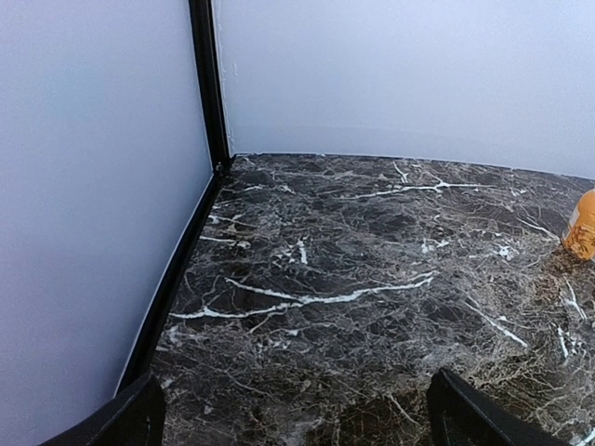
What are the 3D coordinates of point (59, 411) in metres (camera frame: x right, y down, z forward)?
(-0.181, 0.146, 0.174)

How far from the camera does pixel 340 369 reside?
0.830 feet

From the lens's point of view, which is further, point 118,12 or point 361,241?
point 361,241

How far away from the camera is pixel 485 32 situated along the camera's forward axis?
0.410 m

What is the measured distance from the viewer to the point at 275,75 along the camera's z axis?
0.509 metres

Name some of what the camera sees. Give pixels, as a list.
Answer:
- orange bottle (581, 225)

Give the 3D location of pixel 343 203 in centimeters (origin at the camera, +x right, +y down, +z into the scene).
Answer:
(7.5, -2.9, 44.0)

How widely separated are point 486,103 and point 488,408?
597mm

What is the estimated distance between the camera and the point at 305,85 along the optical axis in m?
0.515

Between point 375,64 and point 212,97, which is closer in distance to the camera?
point 375,64

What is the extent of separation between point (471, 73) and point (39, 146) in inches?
24.24

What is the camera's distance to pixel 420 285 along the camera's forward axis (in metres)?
0.320

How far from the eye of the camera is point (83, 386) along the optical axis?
21.0 cm

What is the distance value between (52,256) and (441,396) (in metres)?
0.255

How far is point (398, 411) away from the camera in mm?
218

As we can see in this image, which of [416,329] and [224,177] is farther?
[224,177]

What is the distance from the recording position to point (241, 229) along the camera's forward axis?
40.4 centimetres

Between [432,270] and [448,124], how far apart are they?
0.336m
